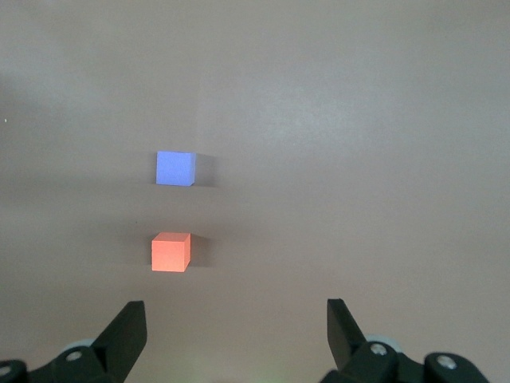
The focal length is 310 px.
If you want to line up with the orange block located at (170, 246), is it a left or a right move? left
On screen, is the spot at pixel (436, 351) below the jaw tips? yes
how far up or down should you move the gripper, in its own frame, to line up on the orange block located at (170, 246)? 9.1 cm down
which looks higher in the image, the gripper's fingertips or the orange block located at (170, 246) the orange block located at (170, 246)
